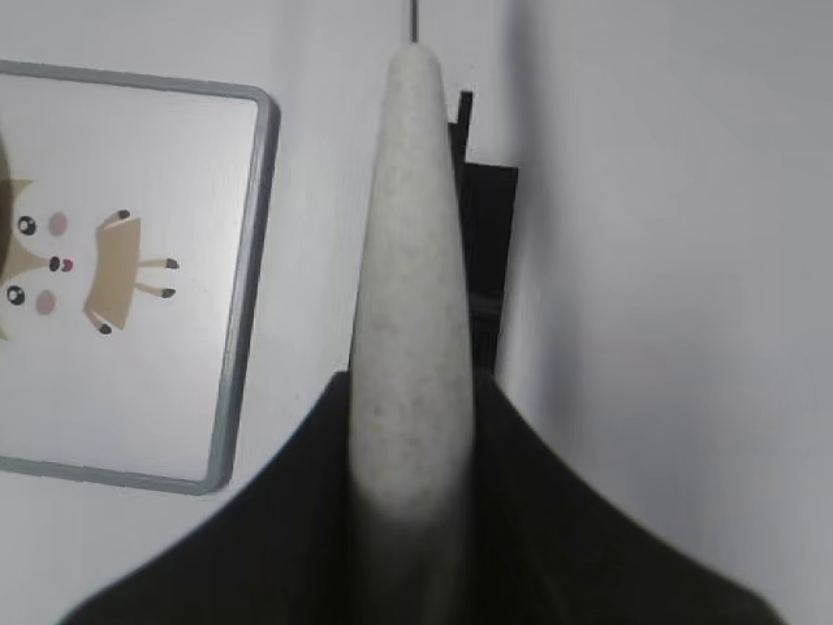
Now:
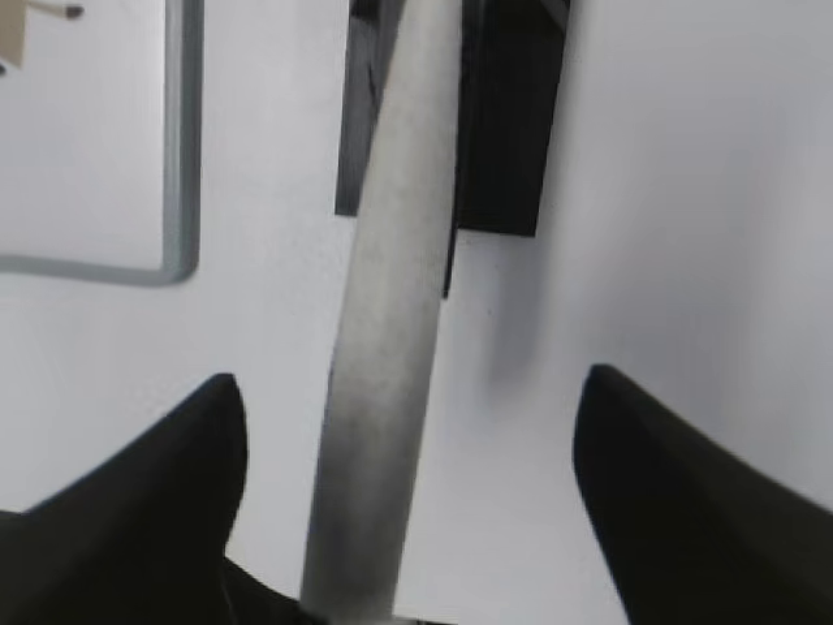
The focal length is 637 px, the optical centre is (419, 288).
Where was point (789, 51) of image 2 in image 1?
[650, 333]
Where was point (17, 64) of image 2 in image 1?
[120, 327]
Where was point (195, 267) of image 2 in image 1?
[230, 475]
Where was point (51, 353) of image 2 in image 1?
[105, 544]
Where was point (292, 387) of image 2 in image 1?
hidden
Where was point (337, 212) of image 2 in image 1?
hidden
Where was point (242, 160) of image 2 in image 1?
[274, 395]
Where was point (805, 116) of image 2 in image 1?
[665, 376]
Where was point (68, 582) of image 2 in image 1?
on the gripper
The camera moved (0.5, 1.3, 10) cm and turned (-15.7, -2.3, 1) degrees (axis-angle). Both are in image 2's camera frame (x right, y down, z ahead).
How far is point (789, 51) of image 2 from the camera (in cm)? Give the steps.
Match in image 1: (650, 333)
Lens distortion: small
With the camera's turn undone = (650, 333) rotated by (15.7, 2.3, -1) degrees = (684, 151)
Disparity in x = 684 - 789 = -105 px
Pixels from centre = 684 - 419 = 265 px
Depth = (focal length * move right - pixels from centre * move ahead) / disparity = (637 * 0.5 - 265 * 10) / (-105) = (318.5 - 2650) / (-105) = -2331.5 / (-105) = 22.2 cm
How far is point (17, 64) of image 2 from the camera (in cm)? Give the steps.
Match in image 1: (120, 327)
Lens distortion: small
With the camera's turn undone = (120, 327) rotated by (15.7, 2.3, -1) degrees = (144, 156)
Disparity in x = 144 - 17 = 127 px
Pixels from centre = 144 - 419 = -275 px
Depth = (focal length * move right - pixels from centre * move ahead) / disparity = (637 * 0.5 - (-275) * 10) / 127 = (318.5 - (-2750)) / 127 = 3068.5 / 127 = 24.2 cm
